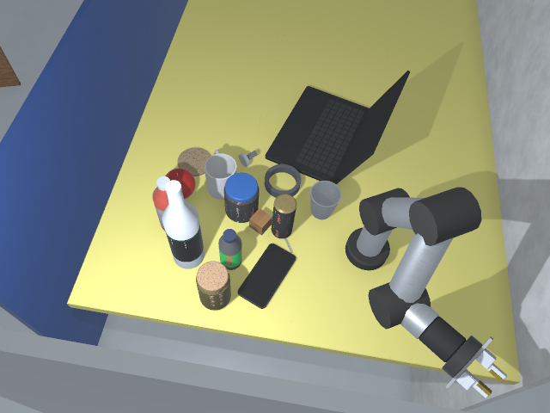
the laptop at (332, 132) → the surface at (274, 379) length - 3.3 feet.
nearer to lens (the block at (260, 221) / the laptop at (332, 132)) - The block.
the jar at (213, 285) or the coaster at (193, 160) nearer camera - The jar.
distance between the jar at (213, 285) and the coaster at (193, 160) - 1.4 feet.
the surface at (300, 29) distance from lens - 5.3 feet.
